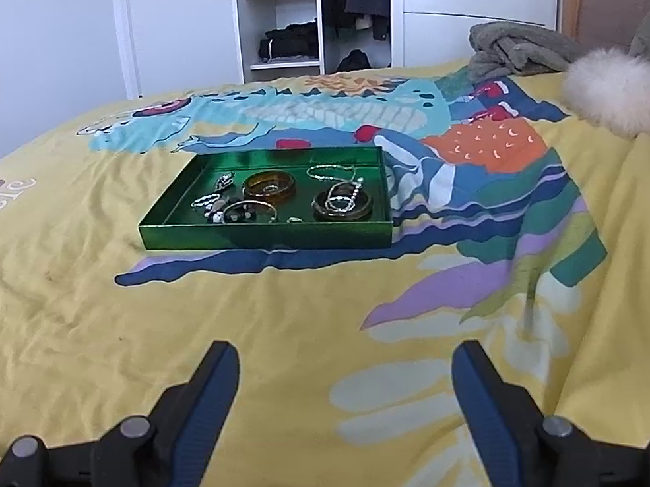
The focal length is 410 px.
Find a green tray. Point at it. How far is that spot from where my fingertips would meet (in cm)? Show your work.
Where the fingertips would meet: at (349, 349), depth ≈ 12.9 cm
Green tray: at (357, 236), depth ≈ 43.8 cm
Forward = object depth - fingertip depth = 43.8 - 12.9 = 30.9 cm
Right of the fingertips ≈ 1.1 cm
Down from the fingertips ≈ -3.9 cm
Straight-line distance = √(forward² + right² + down²) = √(30.9² + 1.1² + (-3.9)²) = 31.2 cm
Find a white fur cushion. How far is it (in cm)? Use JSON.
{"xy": [624, 93], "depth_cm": 43.3}
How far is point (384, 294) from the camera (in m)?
0.37
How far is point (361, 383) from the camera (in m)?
0.29
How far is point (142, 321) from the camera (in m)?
0.36
